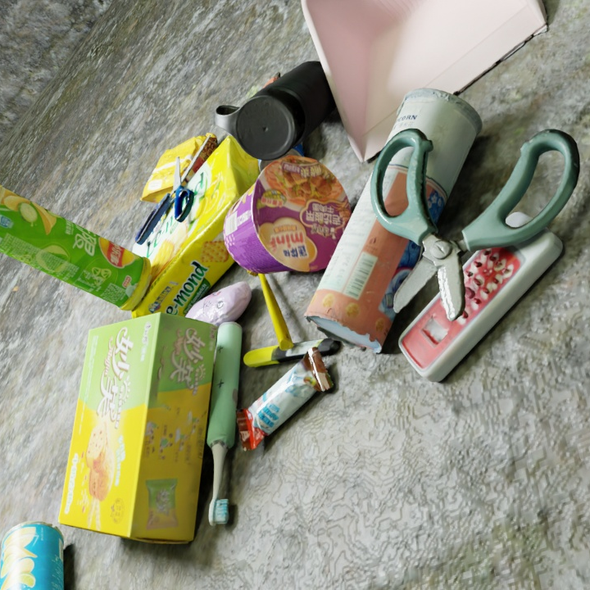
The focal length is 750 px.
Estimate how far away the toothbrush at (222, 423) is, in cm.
72.3
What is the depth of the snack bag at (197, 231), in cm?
93.4
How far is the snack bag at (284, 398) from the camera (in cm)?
66.1
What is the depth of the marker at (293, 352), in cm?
70.0
